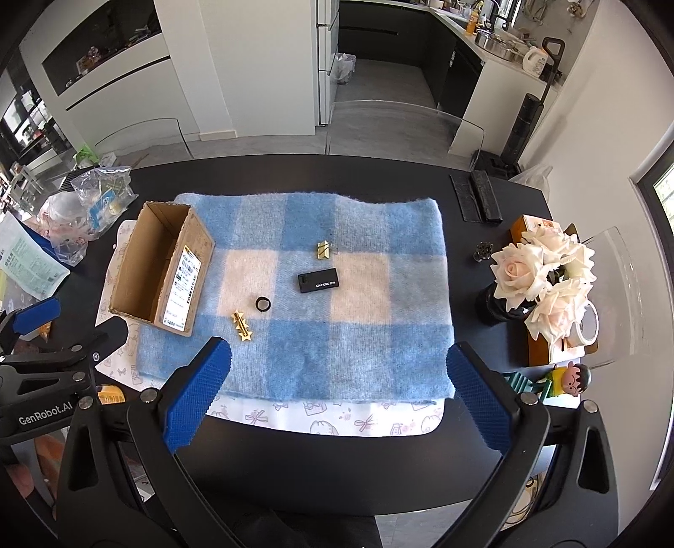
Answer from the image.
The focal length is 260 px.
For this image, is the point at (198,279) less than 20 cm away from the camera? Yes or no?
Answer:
No.
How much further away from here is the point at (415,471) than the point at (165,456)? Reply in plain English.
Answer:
Subtracting the depth of the point at (165,456) from that of the point at (415,471) gives 30.2 cm.
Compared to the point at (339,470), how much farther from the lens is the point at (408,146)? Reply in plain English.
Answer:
The camera's distance to the point at (408,146) is greater than its distance to the point at (339,470) by 130.9 cm.
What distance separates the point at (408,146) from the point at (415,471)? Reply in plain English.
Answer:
The distance separating the point at (408,146) and the point at (415,471) is roughly 182.9 cm.
